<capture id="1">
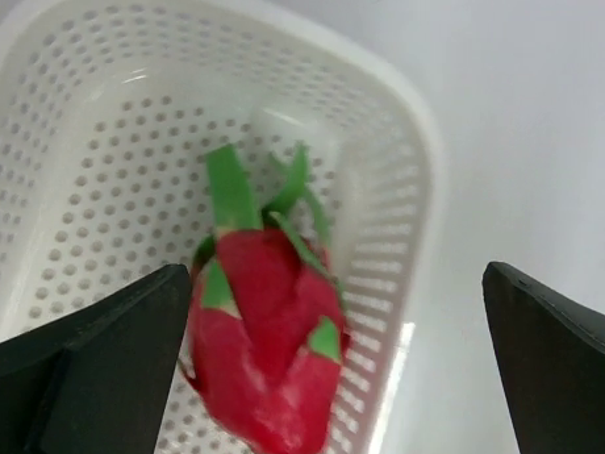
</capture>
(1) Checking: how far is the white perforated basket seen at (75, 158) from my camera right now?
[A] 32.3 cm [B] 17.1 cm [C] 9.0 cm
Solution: [A] 32.3 cm
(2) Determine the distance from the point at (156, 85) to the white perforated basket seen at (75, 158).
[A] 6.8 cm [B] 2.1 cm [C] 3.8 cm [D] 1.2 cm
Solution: [A] 6.8 cm
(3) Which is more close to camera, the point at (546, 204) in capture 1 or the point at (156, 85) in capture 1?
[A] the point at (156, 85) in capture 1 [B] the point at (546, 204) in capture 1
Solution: [A] the point at (156, 85) in capture 1
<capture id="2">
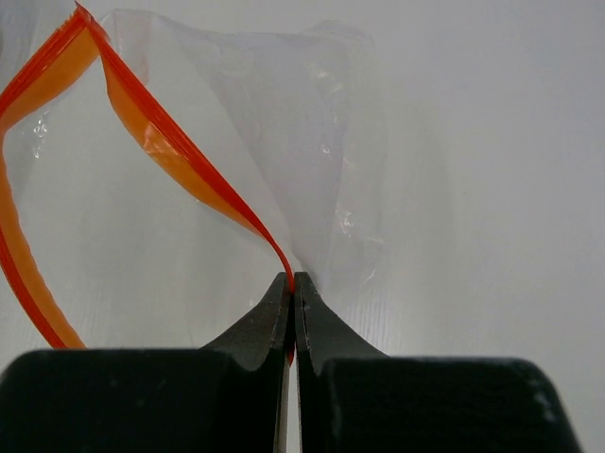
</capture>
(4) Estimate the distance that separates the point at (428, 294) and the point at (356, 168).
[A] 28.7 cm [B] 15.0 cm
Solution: [B] 15.0 cm
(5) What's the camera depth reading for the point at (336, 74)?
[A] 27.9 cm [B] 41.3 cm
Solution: [B] 41.3 cm
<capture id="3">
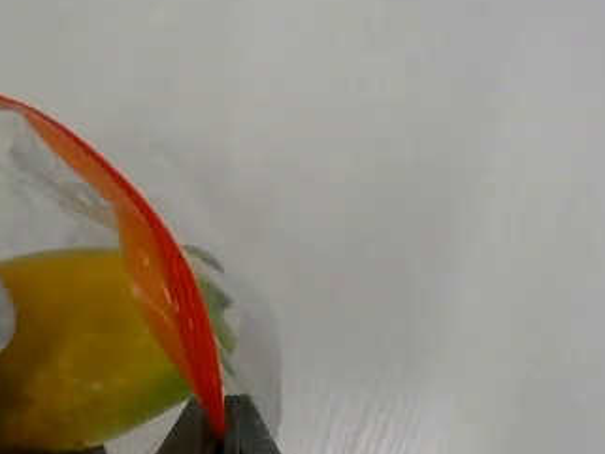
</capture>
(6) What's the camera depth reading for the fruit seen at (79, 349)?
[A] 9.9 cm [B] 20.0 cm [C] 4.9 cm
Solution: [B] 20.0 cm
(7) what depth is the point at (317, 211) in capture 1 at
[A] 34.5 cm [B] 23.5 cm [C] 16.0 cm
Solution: [A] 34.5 cm
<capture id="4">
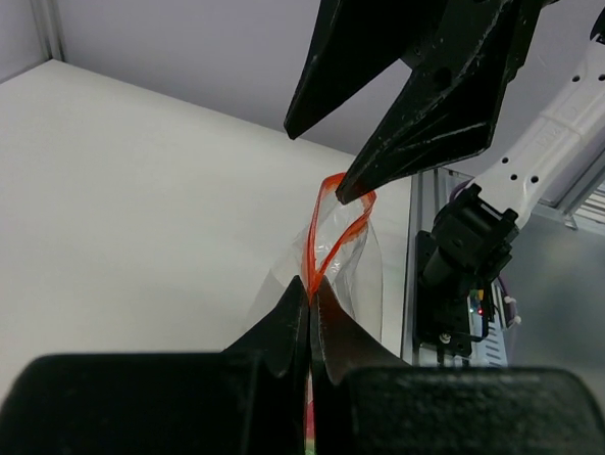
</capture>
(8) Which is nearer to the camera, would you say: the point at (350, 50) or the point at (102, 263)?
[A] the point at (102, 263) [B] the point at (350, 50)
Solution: [B] the point at (350, 50)
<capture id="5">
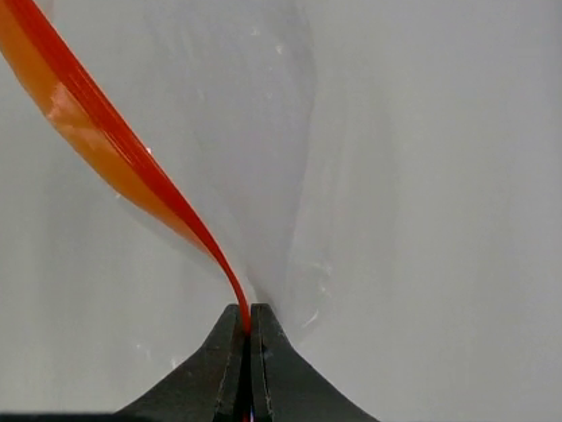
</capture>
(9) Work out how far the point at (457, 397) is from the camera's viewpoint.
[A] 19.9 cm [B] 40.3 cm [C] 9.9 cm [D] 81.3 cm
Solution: [B] 40.3 cm
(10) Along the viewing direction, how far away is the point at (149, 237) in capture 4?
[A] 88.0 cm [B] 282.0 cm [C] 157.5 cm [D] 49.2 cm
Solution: [D] 49.2 cm
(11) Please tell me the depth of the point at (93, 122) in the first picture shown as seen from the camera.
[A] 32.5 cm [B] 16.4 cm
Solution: [A] 32.5 cm
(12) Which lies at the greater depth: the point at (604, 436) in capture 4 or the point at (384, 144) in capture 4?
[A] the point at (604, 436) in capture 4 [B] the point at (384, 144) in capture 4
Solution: [B] the point at (384, 144) in capture 4
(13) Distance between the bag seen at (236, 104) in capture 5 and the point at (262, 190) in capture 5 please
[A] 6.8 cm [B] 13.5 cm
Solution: [A] 6.8 cm
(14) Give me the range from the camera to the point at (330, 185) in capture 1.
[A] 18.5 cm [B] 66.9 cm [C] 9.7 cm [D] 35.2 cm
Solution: [D] 35.2 cm
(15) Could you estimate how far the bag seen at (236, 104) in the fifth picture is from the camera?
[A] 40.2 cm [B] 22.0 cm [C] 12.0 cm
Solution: [A] 40.2 cm
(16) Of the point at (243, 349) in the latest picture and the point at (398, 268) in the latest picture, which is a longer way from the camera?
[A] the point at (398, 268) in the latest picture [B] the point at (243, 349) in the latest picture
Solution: [A] the point at (398, 268) in the latest picture
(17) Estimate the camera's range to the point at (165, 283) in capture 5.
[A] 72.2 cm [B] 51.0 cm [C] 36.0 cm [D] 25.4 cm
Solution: [C] 36.0 cm
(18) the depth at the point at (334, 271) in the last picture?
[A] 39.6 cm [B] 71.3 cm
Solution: [A] 39.6 cm
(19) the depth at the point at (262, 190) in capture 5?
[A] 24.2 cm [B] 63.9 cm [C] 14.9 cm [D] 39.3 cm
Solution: [D] 39.3 cm
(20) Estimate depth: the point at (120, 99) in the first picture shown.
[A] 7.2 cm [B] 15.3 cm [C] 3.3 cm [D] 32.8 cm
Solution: [D] 32.8 cm
